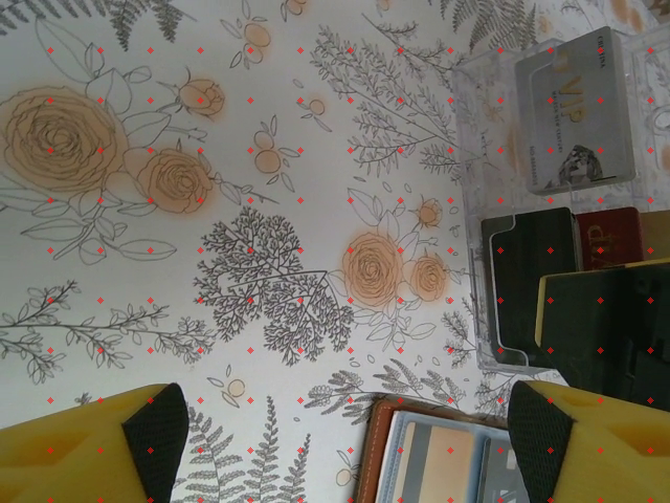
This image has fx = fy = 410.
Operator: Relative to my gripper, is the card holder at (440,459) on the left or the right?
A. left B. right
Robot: B.
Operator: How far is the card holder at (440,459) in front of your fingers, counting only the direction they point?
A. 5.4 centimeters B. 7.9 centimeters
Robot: B.
